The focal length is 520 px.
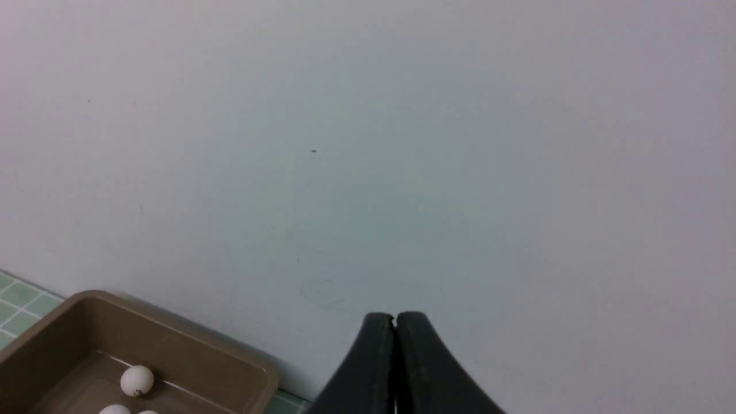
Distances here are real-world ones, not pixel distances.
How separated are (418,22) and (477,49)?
0.160ft

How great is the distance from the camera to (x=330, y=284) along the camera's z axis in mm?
581

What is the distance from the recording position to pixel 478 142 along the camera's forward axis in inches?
16.91

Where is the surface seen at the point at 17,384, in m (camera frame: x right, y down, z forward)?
(-0.432, 0.201, 0.622)

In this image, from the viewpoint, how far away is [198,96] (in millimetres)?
499

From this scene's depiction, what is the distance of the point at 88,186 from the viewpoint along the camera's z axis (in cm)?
62.4

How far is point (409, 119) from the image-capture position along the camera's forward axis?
17.24 inches

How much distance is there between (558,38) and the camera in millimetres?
369

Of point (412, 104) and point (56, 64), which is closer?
point (412, 104)

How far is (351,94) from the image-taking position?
0.443m

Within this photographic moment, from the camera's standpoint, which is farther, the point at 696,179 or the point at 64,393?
the point at 64,393

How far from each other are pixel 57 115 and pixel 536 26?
1.672 feet

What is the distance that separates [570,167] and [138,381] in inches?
23.00

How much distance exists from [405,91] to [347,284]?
0.237 meters

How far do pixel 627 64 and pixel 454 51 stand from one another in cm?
12.2

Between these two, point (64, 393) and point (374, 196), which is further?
point (64, 393)

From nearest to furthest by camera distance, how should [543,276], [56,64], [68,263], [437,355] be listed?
1. [437,355]
2. [543,276]
3. [56,64]
4. [68,263]

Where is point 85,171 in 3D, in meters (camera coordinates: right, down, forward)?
(-0.343, -0.052, 0.613)

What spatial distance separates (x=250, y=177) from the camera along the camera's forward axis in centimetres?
53.3

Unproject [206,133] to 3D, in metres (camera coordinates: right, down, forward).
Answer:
(-0.172, -0.083, 0.520)

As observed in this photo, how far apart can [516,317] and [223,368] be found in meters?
0.384

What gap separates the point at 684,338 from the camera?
47.0 cm

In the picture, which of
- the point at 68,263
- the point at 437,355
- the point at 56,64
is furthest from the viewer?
the point at 68,263
